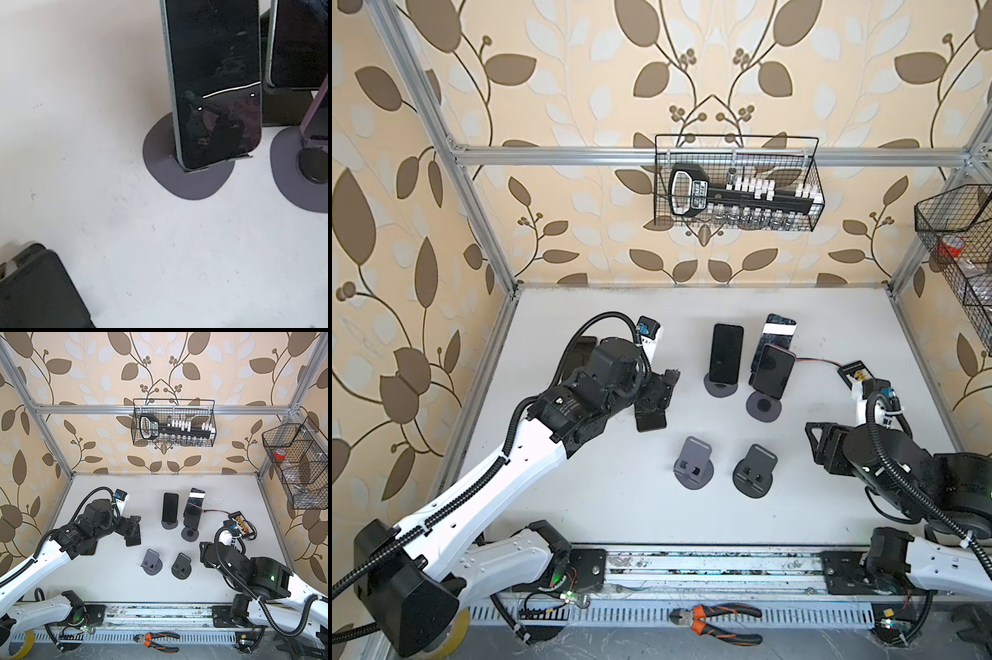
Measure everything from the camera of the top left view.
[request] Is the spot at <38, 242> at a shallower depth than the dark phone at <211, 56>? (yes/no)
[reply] No
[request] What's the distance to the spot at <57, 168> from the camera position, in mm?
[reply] It's roughly 365 mm from the lens.
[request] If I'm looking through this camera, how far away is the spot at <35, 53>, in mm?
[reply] Estimated at 407 mm.
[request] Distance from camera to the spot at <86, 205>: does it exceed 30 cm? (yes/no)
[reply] Yes
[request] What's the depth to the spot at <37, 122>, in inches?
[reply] 14.9 in, roughly.
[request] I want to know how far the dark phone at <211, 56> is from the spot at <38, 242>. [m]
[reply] It's about 0.197 m.
